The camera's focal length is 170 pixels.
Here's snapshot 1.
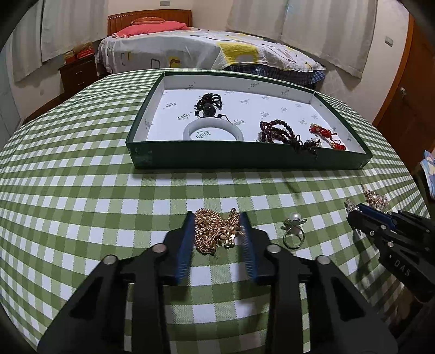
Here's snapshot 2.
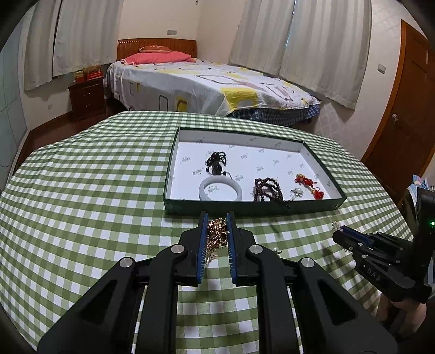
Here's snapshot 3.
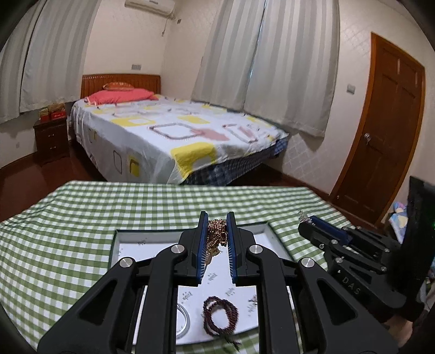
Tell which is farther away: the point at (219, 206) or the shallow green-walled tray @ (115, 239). the point at (219, 206)
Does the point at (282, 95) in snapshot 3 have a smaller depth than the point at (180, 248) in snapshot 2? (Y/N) N
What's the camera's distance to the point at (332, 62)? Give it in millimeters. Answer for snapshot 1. about 1049 millimeters
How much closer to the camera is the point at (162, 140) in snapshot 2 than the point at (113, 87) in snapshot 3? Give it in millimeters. 1188 millimeters
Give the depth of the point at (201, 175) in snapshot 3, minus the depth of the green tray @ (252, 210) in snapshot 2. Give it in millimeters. 415 millimeters
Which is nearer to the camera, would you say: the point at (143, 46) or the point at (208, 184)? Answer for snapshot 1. the point at (208, 184)
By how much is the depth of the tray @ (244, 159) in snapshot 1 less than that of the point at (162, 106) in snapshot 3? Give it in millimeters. 1274 millimeters
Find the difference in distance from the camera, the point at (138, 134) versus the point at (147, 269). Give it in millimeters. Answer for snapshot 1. about 94 millimeters
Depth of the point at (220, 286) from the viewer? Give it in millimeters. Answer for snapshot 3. about 242 millimeters
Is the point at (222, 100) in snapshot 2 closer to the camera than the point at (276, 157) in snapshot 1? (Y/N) N
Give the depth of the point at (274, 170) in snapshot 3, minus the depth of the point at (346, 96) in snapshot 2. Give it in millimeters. 688 millimeters
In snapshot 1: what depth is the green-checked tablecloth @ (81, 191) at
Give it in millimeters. about 127 millimeters
